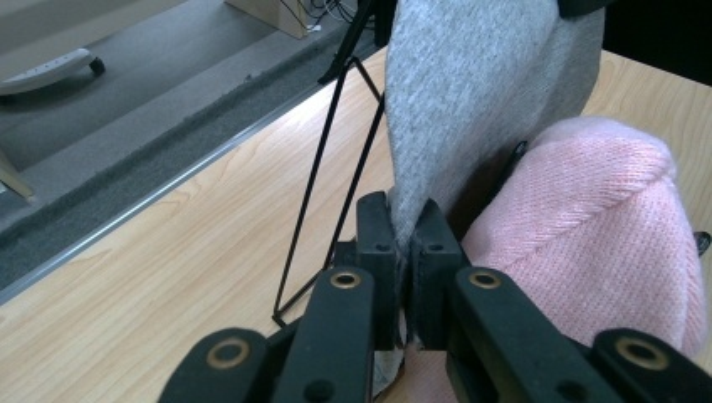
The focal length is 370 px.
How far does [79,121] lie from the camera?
1.300 meters

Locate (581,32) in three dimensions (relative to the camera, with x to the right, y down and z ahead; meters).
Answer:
(0.109, -0.082, 0.175)

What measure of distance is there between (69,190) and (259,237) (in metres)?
1.128

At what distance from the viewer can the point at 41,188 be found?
1125 mm

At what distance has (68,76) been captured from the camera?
1.395 m

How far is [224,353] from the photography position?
5.9 cm

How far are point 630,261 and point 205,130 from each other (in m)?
1.326

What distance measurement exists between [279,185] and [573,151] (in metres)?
0.280

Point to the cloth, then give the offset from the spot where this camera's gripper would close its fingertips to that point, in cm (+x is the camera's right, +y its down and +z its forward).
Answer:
(469, 93), offset (2.0, -3.6, -1.8)

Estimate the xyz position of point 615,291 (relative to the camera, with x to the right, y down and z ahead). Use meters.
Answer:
(0.077, 0.027, 0.108)

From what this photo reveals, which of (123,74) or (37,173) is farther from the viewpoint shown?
(123,74)

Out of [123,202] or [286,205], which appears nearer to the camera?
[286,205]

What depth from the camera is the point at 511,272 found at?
0.122 metres

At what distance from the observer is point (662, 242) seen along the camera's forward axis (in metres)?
0.102

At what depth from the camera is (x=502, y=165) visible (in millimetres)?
178

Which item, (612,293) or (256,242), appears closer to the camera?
(612,293)

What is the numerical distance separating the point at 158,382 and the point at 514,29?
30.0 cm

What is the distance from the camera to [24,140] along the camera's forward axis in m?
1.251
